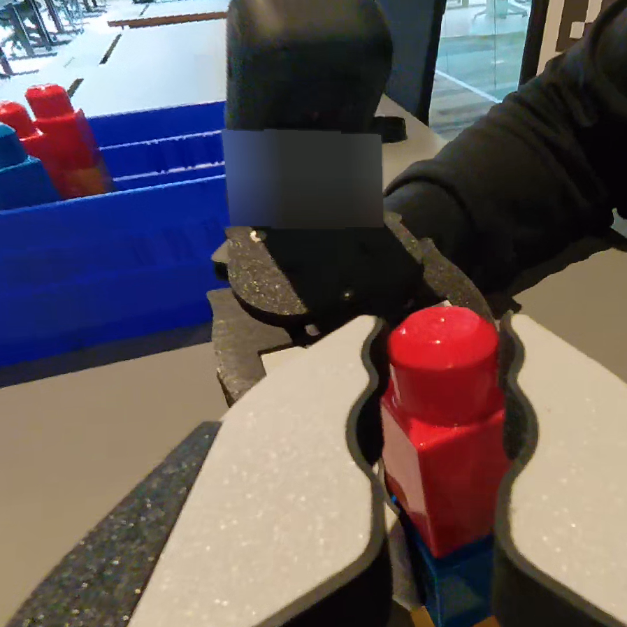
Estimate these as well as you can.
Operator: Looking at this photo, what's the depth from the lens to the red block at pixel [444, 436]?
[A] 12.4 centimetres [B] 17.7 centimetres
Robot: [A]
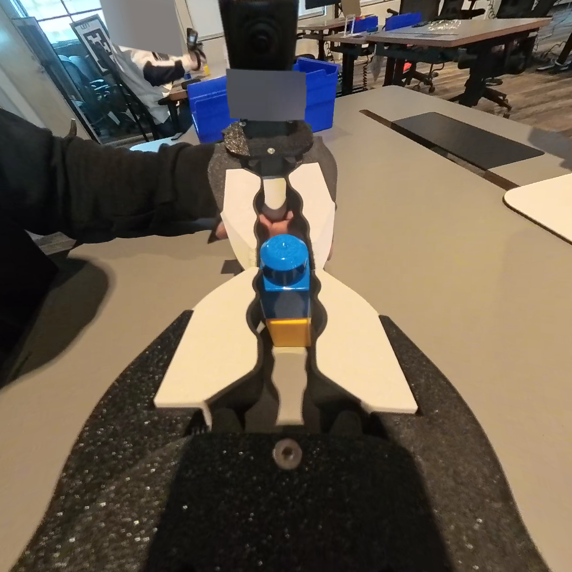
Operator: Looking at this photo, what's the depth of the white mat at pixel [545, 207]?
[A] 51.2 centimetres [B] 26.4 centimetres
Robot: [B]
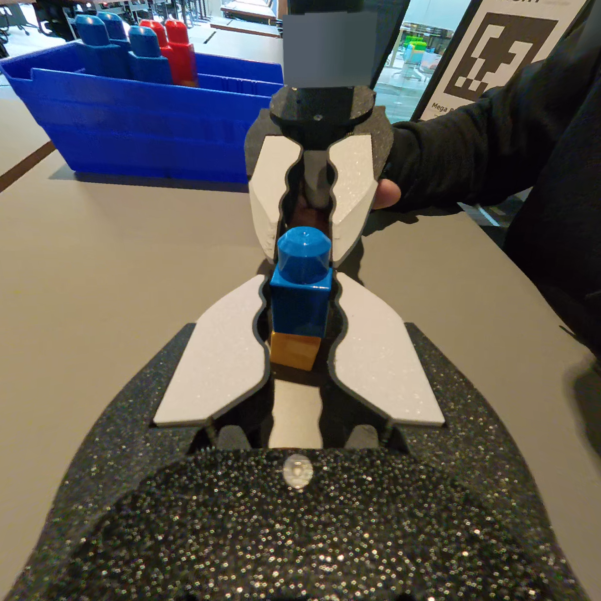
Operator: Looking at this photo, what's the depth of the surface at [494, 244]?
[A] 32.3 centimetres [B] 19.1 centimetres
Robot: [A]
